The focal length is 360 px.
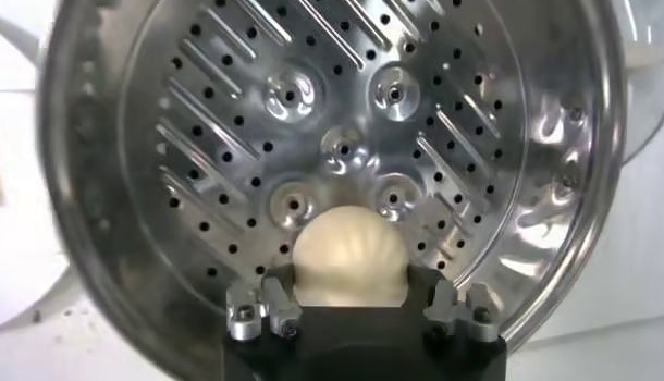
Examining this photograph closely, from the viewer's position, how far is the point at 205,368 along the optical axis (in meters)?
0.19

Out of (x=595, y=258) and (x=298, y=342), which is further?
(x=595, y=258)

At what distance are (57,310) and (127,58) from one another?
1.024 ft

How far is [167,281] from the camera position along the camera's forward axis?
0.705ft

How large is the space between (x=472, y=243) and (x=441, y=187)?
5.3cm

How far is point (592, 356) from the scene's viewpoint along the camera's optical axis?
459mm

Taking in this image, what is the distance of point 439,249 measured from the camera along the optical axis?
0.881ft

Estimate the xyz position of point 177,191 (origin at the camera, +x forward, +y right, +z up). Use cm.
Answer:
(22.4, -9.6, 0.0)

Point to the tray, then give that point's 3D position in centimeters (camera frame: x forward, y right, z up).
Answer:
(310, 107), at (23.1, -1.4, 5.4)

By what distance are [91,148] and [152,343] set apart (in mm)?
105

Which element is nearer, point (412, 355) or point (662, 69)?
point (412, 355)

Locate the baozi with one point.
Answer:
(347, 256)

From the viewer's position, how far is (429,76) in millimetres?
241

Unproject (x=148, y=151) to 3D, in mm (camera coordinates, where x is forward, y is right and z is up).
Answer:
(212, -109, 23)

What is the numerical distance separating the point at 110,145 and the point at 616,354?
2.000ft

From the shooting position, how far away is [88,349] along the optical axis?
378mm

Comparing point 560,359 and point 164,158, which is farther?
point 560,359

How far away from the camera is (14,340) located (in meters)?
0.36

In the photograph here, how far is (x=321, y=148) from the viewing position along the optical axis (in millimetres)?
238
